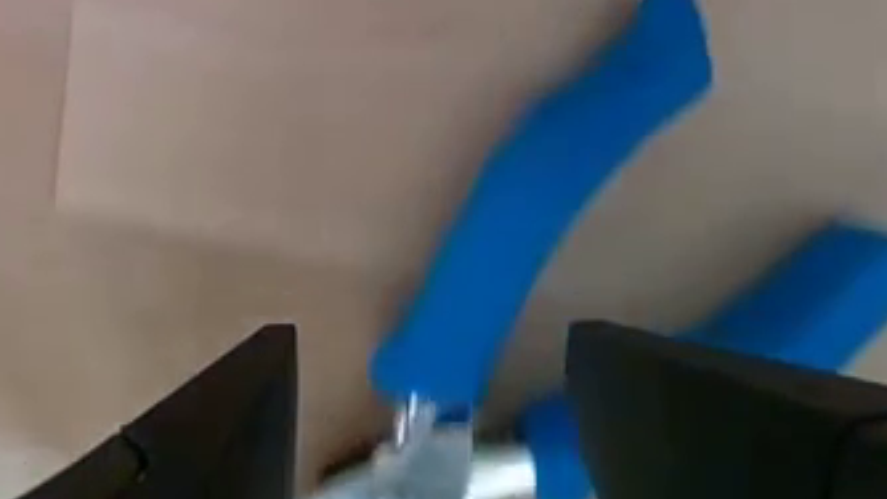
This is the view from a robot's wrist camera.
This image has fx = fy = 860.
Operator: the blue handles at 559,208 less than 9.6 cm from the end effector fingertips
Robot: yes
